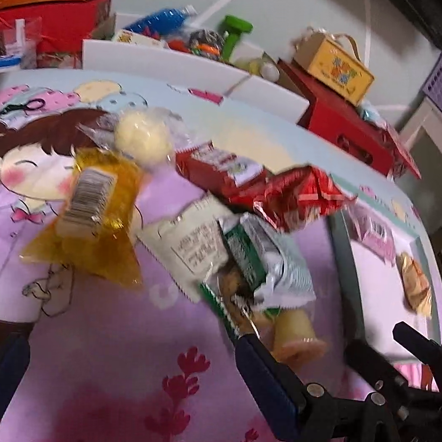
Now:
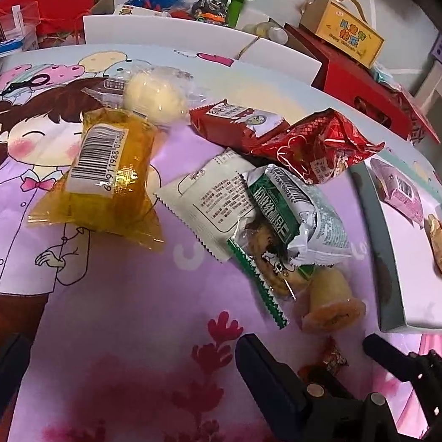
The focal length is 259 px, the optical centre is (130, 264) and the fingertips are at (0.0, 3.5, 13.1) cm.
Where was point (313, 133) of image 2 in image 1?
[289, 186]
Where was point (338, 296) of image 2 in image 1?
[301, 336]
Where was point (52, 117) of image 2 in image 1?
[44, 147]
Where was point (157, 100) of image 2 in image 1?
[146, 144]
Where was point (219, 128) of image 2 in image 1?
[202, 173]
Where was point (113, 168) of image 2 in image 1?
[100, 214]
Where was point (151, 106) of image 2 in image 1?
[139, 148]
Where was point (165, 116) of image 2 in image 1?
[152, 159]
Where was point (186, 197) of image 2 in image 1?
[165, 240]
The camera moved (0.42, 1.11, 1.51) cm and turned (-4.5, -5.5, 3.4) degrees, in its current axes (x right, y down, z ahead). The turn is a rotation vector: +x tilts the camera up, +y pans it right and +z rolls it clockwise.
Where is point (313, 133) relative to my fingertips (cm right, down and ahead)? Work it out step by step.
Same point in image 1: (289, 186)
Lens distortion: too large to triangulate
Depth by eye ≈ 11.5 cm
Right of the camera ≈ 11.3 cm
Down from the camera ≈ -8.1 cm
Offset = (right, down, depth) − fingertips = (11.3, -8.1, 11.5) − (0.0, 3.5, 13.1) = (11.3, -11.6, -1.6) cm
Between the fingers? no
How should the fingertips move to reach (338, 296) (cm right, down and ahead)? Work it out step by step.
Same point in image 1: (301, 336)
Lens distortion: too large to triangulate
Depth by eye ≈ 12.2 cm
Right of the camera ≈ 13.0 cm
Down from the camera ≈ 2.0 cm
Offset = (right, down, depth) − fingertips = (13.0, 2.0, 12.2) − (0.0, 3.5, 13.1) = (13.0, -1.5, -0.9) cm
Between the fingers? no
